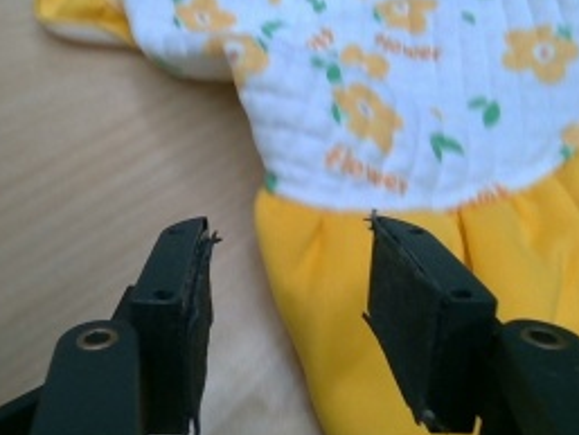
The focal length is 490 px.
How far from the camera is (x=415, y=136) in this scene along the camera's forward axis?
0.185 meters

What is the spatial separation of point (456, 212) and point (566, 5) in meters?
0.122

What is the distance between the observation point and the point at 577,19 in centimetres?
22.7

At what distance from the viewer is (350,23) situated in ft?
0.744

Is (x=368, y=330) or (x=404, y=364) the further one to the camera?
(x=368, y=330)

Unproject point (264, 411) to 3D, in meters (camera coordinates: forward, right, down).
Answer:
(0.147, -0.008, 0.059)

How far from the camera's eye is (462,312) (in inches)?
2.91

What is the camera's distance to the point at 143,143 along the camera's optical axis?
0.660ft

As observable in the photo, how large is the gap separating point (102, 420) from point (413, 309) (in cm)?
5.3

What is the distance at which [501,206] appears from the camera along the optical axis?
185mm

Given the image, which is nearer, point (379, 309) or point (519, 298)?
point (379, 309)

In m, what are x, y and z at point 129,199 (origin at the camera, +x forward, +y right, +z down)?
(0.185, -0.062, -0.007)

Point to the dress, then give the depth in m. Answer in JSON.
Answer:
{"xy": [417, 84], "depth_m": 0.209}

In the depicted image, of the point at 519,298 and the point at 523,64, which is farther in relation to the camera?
the point at 523,64

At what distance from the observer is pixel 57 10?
0.777ft

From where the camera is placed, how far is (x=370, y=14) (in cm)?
23.1
